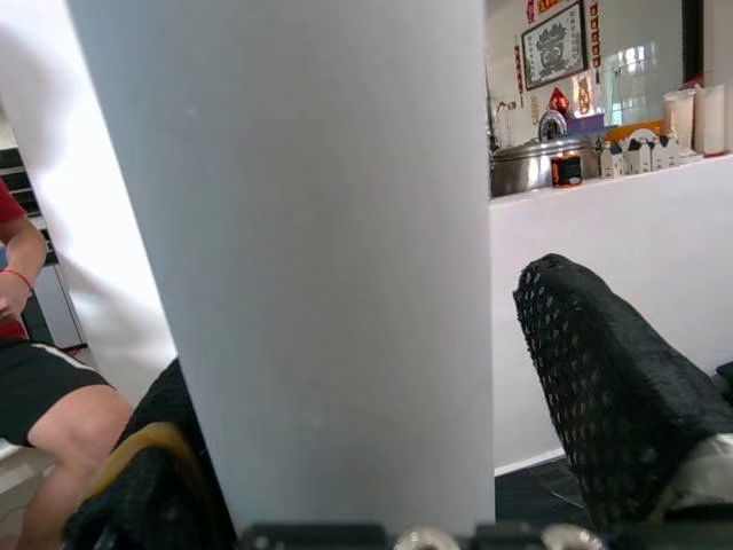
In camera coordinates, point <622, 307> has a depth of 72 mm.
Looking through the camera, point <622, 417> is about 61 mm away.
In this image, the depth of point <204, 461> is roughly 64 mm.
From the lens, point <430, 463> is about 62 mm away.
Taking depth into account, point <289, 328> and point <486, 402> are 29 mm apart.
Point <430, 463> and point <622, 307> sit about 39 mm from each other.
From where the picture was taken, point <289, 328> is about 55 mm away.
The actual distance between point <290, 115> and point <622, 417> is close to 57 mm.
